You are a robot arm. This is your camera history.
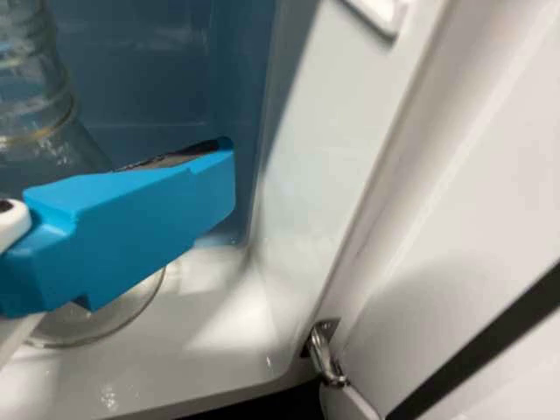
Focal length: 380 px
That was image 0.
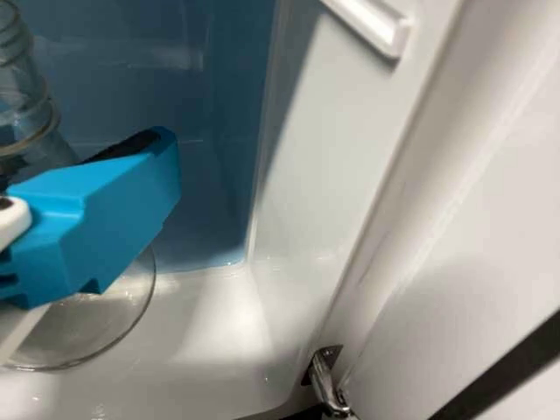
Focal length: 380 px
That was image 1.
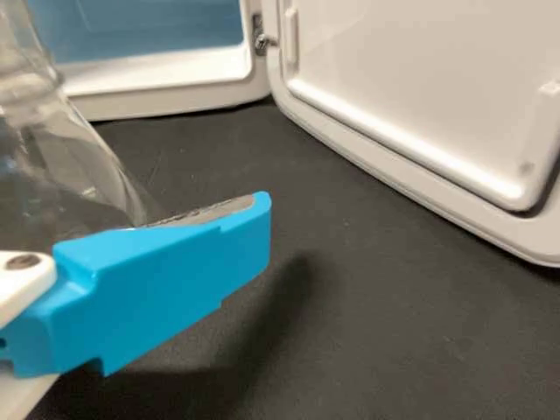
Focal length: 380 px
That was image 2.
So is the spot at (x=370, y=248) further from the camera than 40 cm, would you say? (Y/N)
N
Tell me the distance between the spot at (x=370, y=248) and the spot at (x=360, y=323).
3.3 cm
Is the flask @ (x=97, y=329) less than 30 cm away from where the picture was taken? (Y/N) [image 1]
Y
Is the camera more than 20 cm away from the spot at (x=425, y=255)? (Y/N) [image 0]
N
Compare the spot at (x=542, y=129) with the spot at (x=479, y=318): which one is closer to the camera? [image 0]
The spot at (x=542, y=129)
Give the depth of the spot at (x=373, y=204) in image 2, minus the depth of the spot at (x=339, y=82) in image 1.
6.9 cm
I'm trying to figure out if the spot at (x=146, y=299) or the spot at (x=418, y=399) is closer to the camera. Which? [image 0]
The spot at (x=418, y=399)
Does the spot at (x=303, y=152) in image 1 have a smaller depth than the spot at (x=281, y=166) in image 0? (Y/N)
Y
